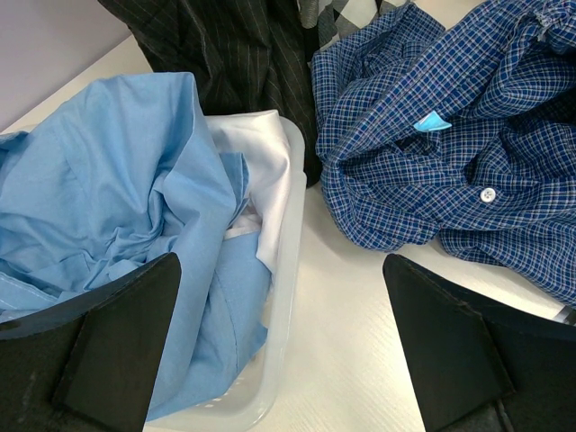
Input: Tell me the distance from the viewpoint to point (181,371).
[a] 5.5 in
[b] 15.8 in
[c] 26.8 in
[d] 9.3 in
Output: d
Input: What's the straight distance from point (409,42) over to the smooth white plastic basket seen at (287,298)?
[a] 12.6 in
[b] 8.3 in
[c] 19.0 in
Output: a
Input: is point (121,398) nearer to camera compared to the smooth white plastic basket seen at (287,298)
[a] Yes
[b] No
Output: a
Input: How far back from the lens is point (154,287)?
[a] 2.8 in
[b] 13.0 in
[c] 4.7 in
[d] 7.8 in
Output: c
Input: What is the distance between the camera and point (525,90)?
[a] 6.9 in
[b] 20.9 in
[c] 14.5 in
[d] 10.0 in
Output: d
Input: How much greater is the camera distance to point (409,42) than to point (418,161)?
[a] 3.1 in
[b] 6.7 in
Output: a
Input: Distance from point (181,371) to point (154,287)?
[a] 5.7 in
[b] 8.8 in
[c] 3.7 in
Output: a
